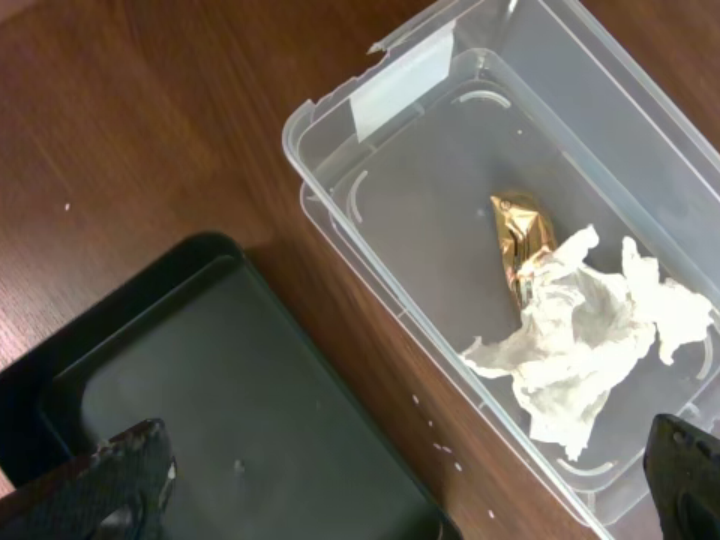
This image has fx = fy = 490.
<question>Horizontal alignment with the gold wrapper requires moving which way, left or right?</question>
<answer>right</answer>
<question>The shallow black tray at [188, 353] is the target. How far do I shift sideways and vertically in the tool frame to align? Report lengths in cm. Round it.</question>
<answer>16 left / 13 down</answer>
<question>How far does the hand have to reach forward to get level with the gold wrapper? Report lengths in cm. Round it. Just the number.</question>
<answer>24</answer>
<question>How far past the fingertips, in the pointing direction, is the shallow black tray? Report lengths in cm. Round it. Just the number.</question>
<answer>21</answer>
